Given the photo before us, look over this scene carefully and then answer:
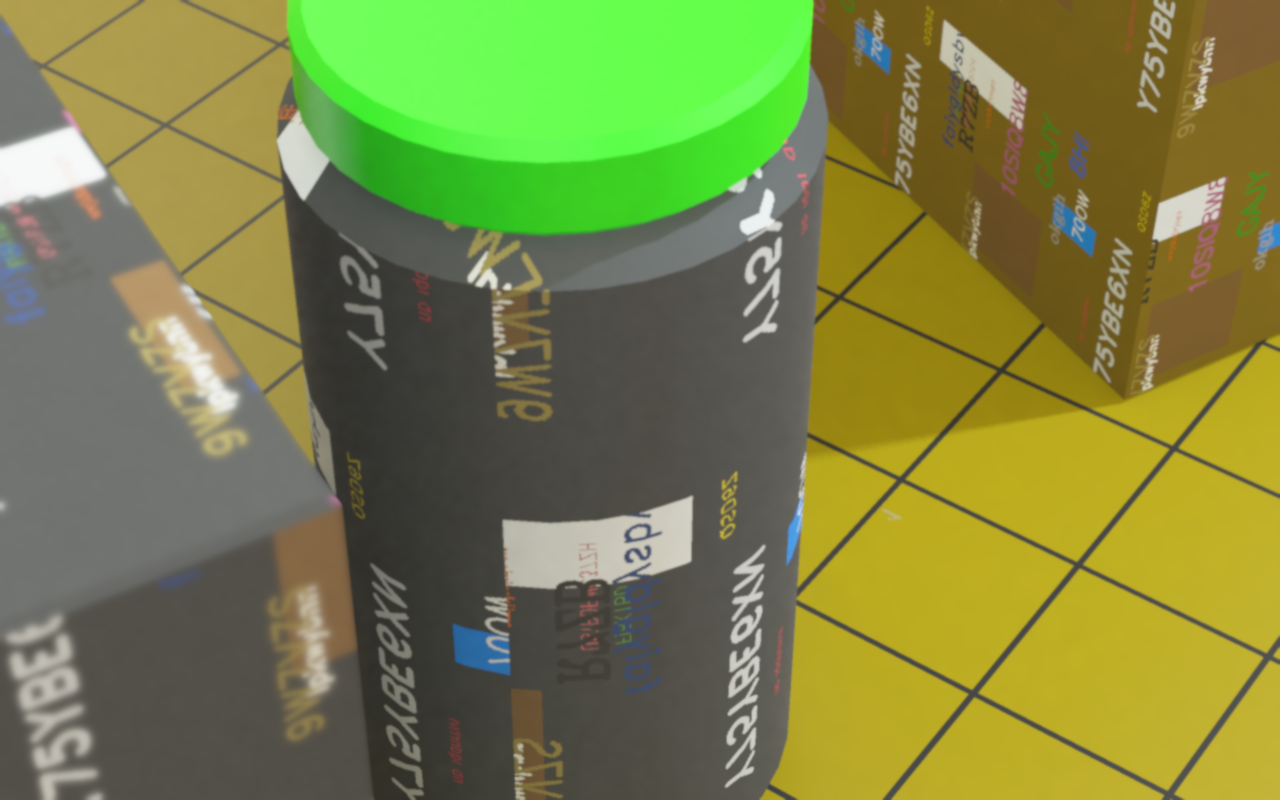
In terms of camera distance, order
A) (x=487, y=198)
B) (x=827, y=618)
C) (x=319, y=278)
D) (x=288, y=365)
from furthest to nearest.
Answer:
(x=288, y=365) > (x=827, y=618) > (x=319, y=278) > (x=487, y=198)

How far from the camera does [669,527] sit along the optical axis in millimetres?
357

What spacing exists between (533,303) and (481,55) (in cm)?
3.2

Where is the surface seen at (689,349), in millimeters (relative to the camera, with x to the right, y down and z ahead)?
(6, -7, 336)

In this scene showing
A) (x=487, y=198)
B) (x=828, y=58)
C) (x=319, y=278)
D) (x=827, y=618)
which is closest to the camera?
(x=487, y=198)

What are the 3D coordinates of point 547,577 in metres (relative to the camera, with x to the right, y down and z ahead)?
(-0.013, 0.025, 0.358)

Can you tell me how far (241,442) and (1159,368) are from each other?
1.104 feet

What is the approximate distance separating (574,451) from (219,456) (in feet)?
0.52

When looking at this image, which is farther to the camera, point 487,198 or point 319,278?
point 319,278

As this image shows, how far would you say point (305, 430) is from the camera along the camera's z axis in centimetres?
49.2

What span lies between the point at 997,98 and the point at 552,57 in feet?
0.63

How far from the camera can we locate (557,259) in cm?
32.3

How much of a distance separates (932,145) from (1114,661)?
5.00 inches

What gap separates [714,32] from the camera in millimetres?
329

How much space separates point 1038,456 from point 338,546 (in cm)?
31.7

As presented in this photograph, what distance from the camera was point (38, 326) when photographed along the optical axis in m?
0.20

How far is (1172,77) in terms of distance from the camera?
0.45 metres

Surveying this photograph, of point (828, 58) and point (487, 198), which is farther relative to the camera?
point (828, 58)

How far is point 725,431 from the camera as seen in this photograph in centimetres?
35.1

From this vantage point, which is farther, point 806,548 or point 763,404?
point 806,548

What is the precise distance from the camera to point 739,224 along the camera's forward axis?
33.0cm

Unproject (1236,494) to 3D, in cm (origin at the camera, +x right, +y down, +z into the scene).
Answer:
(11.1, 1.8, 48.0)

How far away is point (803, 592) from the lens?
461mm
